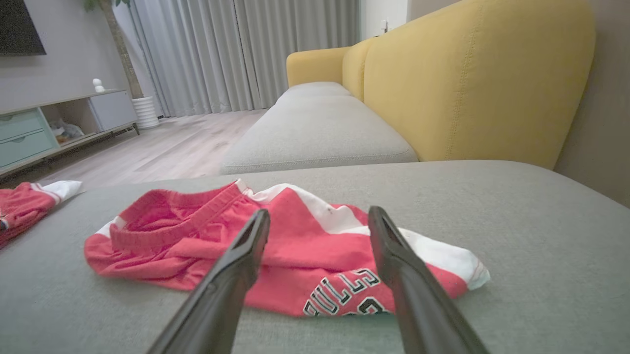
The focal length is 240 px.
- What's the distance from my viewpoint to the garment at <197, 235>?
A: 8.2 ft
B: 3.8 ft
C: 0.8 ft
D: 1.8 ft
- C: 0.8 ft
- What's the distance from my viewpoint to point <574, 339>?
A: 0.5 ft
B: 0.3 ft
- A: 0.5 ft
- What's the distance from my viewpoint to point <362, 79>?
A: 7.7 ft
B: 5.1 ft
- B: 5.1 ft
- What's the distance from my viewpoint to the yellow backrest at <467, 83>?
A: 1.7 ft
B: 3.6 ft
- A: 1.7 ft
- What's the distance from my viewpoint to point <189, 154>?
A: 10.9 ft
B: 6.3 ft
- B: 6.3 ft
- What's the distance from my viewpoint to point <84, 279>?
A: 0.5 ft
B: 1.4 ft
C: 0.8 ft
- C: 0.8 ft
